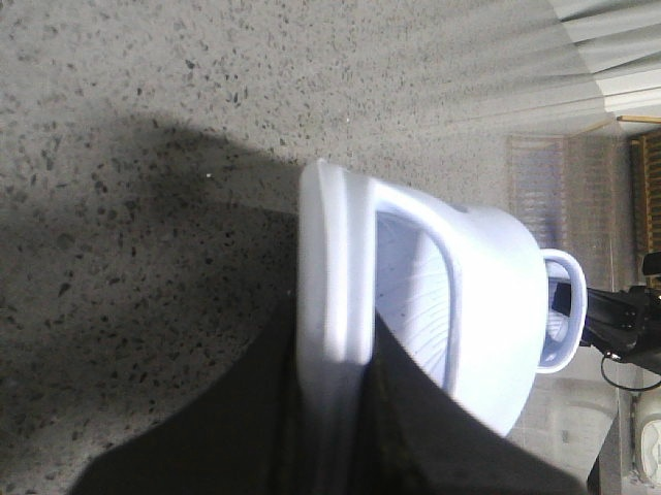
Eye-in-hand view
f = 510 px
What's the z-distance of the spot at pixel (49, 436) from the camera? 5.0 inches
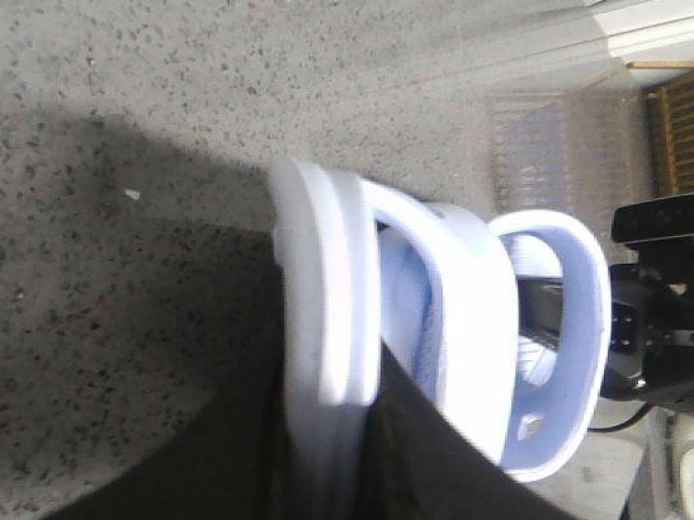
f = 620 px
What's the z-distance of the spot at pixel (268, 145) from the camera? 8.8 inches
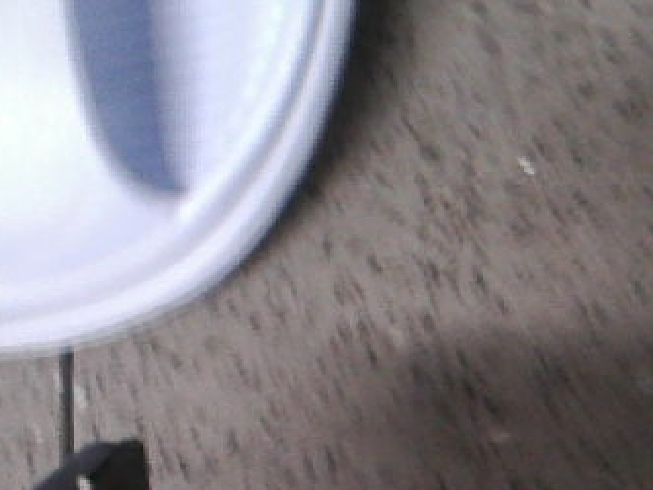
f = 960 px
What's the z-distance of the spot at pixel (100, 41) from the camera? 6.9 inches
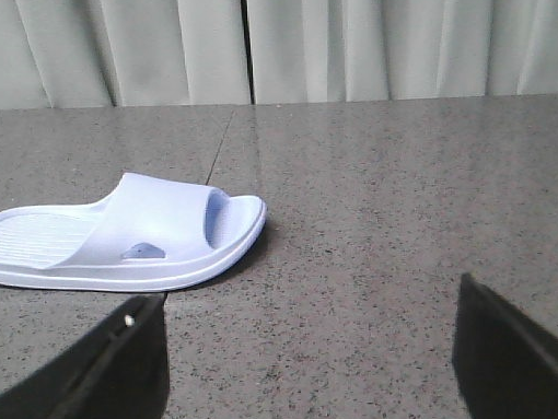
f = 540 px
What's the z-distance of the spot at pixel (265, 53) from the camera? 28.4 inches
